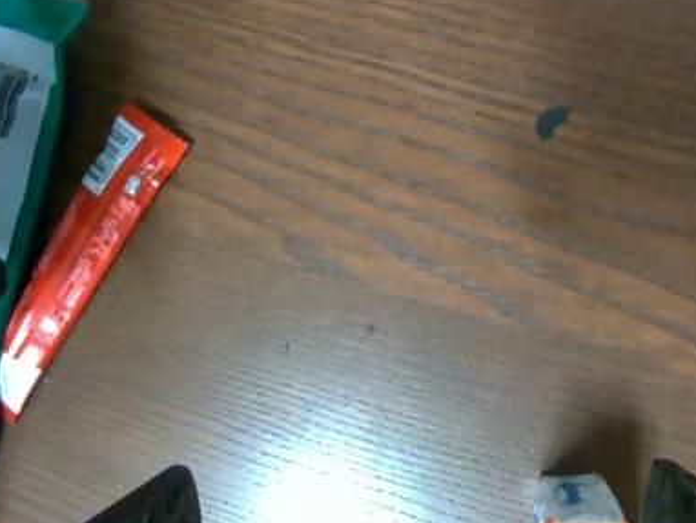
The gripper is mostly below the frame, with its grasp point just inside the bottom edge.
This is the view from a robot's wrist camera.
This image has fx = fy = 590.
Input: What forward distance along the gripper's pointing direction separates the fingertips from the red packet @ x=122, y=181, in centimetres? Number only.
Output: 18.0
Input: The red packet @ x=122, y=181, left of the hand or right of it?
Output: left
